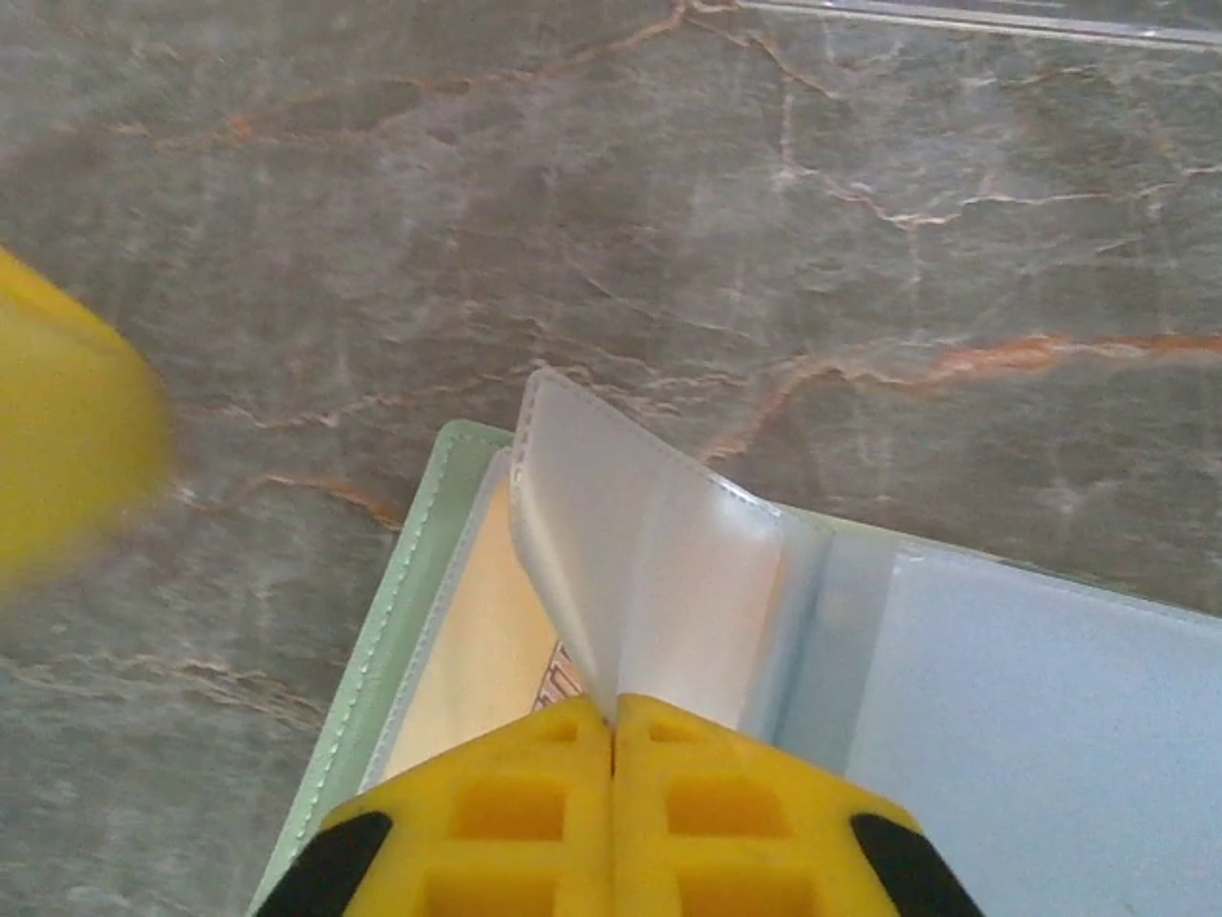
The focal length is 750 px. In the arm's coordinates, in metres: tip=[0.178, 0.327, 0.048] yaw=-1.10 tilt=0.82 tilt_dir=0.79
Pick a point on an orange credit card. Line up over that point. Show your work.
Orange credit card: at (468, 661)
Going straight down, the gripper lands at: (686, 724)
Offset right in the picture ≈ -0.039 m
Offset up in the picture ≈ 0.011 m
Picture right, in the arm's axes = (cos(yaw), sin(yaw)) = (cos(-1.10), sin(-1.10)) = (0.454, -0.891)
Picture up, in the arm's axes = (-sin(yaw), cos(yaw)) = (0.891, 0.454)
Move = offset right * picture right + offset up * picture up = -0.039 * (0.454, -0.891) + 0.011 * (0.891, 0.454) = (-0.008, 0.040) m
New position = tip + move = (0.178, 0.327) + (-0.008, 0.040) = (0.170, 0.367) m
Length of the move = sqrt((-0.008)^2 + 0.040^2) = 0.041 m
Already lined up (within 0.02 m)? 0.041 >= 0.02, so no
